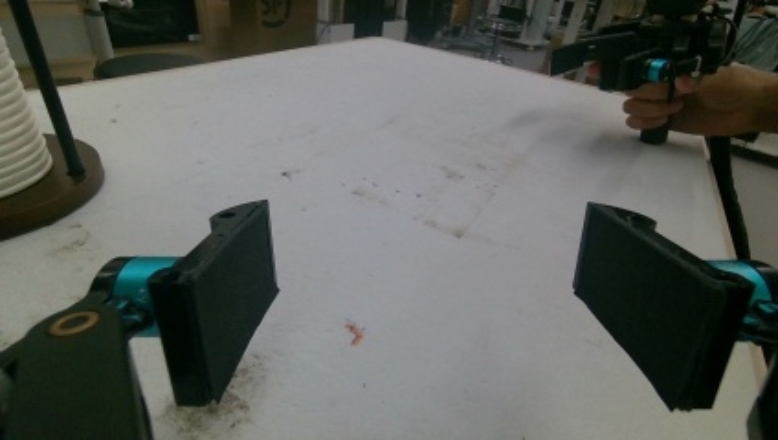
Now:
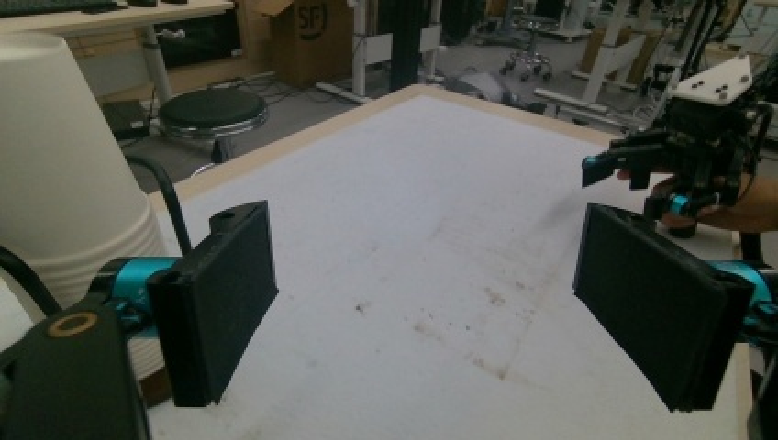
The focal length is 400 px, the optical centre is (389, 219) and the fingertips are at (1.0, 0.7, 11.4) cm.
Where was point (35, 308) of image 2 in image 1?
out of view
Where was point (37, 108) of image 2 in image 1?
out of view
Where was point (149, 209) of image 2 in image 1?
out of view
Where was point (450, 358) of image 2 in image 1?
[395, 218]
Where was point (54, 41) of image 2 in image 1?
out of view
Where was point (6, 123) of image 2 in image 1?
out of view
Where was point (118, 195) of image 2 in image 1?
out of view
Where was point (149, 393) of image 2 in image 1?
out of view
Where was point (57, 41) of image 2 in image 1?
out of view
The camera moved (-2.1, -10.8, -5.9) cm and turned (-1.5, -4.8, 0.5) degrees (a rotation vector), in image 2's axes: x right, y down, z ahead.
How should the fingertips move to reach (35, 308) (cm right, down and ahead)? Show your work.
Same point in image 1: out of view, so can't triangulate
Depth ≈ 19.7 cm
Right of the camera ≈ -17.6 cm
Down from the camera ≈ 4.4 cm
From the fingertips = (right, down, depth) - fingertips = (-17.6, 4.4, 19.7) - (1.0, 0.7, 11.4) = (-18.6, 3.7, 8.3) cm
Between the fingers? no
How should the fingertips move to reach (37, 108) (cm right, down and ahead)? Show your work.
Same point in image 1: out of view, so can't triangulate
Depth ≈ 16.3 cm
Right of the camera ≈ -14.5 cm
Down from the camera ≈ -4.6 cm
From the fingertips = (right, down, depth) - fingertips = (-14.5, -4.6, 16.3) - (1.0, 0.7, 11.4) = (-15.5, -5.3, 4.9) cm
Between the fingers? no
